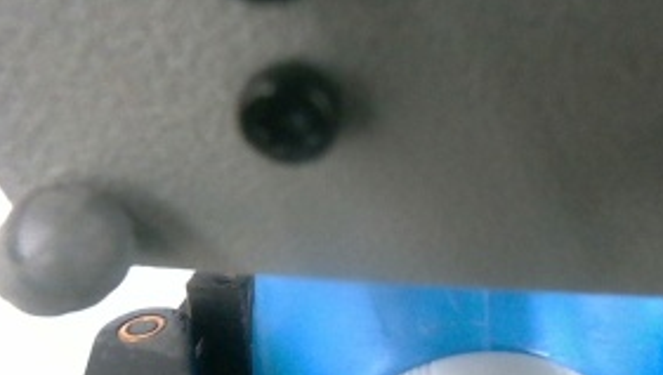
The depth of the blue bottle at (451, 347) is 63 mm.
The scene depth at point (418, 274) is 54 mm.
The z-distance from the camera to point (503, 326) is 63 mm.
Of point (359, 371) and point (265, 93), the one with the larger depth is point (359, 371).
Along the camera's viewing axis, point (260, 324) is 76 mm out.
From the viewpoint of this photo, point (409, 239) is 52 mm away.
The z-distance from the camera to point (595, 336) is 63 mm.
